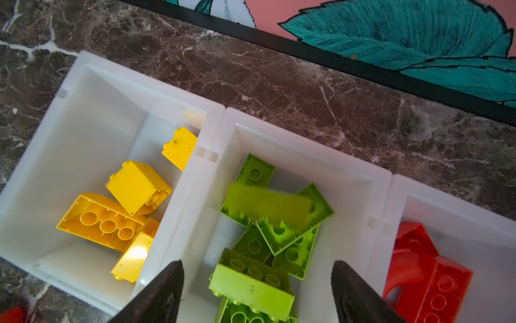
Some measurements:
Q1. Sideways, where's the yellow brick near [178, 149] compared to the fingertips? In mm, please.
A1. 74 millimetres left

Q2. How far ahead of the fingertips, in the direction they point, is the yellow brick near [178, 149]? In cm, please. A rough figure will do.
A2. Approximately 10 centimetres

